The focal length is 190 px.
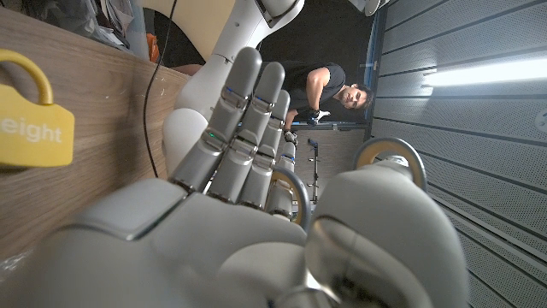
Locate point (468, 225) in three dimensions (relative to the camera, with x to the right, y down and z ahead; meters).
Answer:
(1.219, 0.381, 1.208)

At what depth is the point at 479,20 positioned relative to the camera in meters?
1.122

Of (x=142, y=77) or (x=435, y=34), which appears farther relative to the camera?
(x=435, y=34)

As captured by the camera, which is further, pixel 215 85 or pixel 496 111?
pixel 496 111

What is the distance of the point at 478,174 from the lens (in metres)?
1.154

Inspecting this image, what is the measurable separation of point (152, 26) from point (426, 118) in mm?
2343

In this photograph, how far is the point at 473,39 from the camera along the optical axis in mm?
1152

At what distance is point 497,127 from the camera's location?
1.055 meters

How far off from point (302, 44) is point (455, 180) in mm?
1654

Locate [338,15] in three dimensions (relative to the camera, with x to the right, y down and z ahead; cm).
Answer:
(60.0, -131.6, 187.1)

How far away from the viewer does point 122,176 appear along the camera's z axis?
28.1 centimetres

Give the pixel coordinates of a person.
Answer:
(329, 90)

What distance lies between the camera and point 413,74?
5.192ft

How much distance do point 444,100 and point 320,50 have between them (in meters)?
1.149

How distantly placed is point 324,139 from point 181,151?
1.966 meters

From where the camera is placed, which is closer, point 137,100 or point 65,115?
point 65,115

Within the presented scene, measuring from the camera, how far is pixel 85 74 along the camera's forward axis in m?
0.224

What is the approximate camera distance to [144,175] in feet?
1.111
